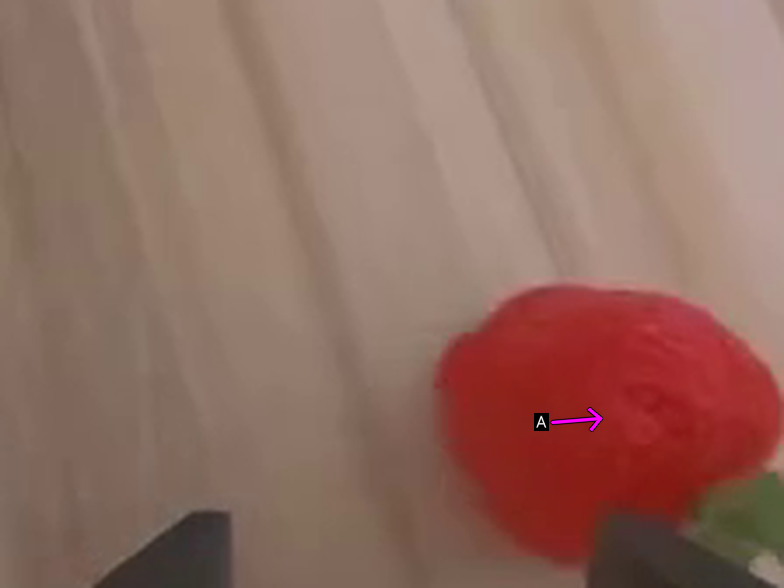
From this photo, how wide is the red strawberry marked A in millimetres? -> 39 mm
